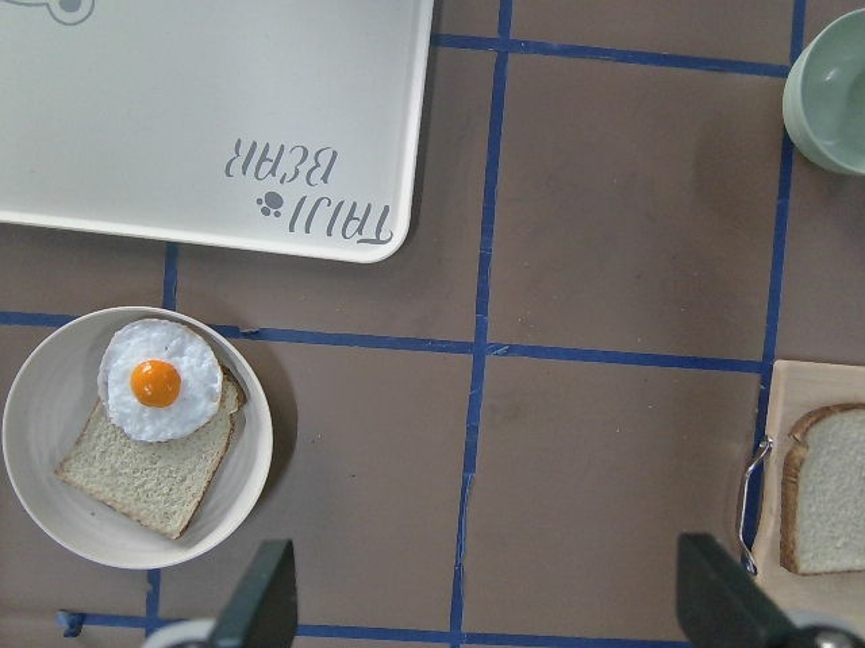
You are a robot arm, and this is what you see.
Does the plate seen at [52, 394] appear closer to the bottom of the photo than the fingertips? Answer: no
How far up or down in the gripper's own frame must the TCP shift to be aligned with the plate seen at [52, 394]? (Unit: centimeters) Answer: down 3.1
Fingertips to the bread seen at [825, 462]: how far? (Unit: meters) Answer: 0.445
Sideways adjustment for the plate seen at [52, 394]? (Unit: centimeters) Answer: left 30.4
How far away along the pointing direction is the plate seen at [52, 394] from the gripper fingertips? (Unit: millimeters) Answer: 313
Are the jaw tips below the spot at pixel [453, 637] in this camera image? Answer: no
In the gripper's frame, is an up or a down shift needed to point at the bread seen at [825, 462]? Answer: down
